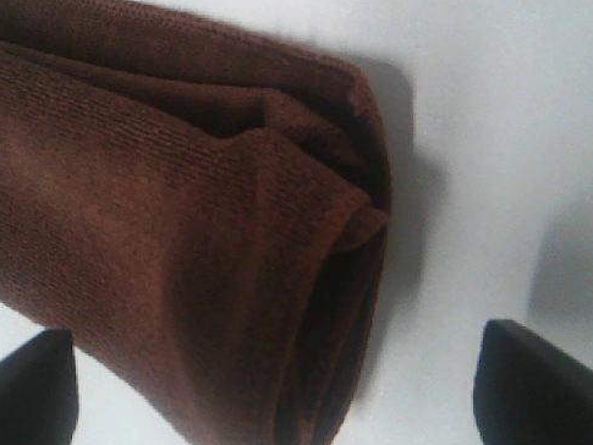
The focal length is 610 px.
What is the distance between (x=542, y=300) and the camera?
14.1 centimetres

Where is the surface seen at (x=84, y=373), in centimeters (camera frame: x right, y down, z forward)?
(-7.3, 5.2, 21.0)

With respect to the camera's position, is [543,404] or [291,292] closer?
[543,404]

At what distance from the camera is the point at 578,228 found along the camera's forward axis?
13.5cm

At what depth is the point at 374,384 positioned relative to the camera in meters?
0.163

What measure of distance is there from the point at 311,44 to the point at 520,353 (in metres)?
0.088

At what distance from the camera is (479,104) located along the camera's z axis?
13.9 cm

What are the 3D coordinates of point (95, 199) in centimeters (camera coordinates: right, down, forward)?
(-5.2, -0.6, 15.6)

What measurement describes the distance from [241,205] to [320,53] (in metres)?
0.043

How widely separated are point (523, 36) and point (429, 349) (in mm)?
76

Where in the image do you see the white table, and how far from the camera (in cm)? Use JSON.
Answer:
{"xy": [516, 86], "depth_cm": 13.5}

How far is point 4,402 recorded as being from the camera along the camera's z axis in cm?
8.9

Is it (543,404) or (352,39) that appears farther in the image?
(352,39)

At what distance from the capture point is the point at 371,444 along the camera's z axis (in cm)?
16.7

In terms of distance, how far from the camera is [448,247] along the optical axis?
148 millimetres

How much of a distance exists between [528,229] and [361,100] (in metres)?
0.048

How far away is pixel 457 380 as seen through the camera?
15.3 centimetres

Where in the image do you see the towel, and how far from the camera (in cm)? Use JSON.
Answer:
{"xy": [126, 209], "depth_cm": 15.2}

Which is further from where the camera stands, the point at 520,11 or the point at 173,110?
the point at 173,110
